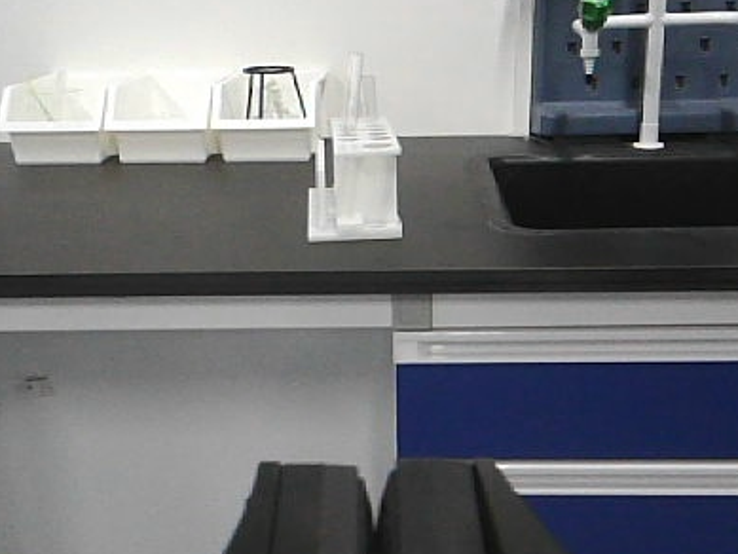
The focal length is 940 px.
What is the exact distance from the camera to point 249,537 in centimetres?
9.7

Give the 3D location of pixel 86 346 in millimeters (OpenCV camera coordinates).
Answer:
(-388, 95, 1298)

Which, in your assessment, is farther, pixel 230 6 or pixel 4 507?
pixel 230 6

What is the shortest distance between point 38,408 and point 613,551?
2.641 ft

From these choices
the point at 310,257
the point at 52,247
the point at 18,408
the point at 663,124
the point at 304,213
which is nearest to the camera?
the point at 310,257

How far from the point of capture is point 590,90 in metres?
1.540

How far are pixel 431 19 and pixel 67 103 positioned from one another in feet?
2.040

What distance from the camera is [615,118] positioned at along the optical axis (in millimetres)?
1465

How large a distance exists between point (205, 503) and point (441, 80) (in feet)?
2.557

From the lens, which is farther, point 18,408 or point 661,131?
point 661,131

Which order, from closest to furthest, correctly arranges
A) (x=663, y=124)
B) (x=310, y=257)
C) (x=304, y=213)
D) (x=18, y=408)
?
(x=310, y=257), (x=304, y=213), (x=18, y=408), (x=663, y=124)

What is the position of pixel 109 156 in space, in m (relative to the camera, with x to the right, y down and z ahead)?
(-0.399, -0.185, 1.452)

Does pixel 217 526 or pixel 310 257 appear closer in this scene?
pixel 310 257

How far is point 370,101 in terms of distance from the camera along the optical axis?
1.136 m

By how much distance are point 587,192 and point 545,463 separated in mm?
558

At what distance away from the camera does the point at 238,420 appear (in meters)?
1.323

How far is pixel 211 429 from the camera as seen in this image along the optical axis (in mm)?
1329

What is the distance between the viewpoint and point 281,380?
1.300 m

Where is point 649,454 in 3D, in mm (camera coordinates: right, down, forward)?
(283, 179, 951)

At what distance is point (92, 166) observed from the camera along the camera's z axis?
141.5cm

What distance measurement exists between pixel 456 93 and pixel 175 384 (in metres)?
0.677

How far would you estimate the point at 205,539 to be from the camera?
138.9cm

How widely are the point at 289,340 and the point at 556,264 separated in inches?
19.42
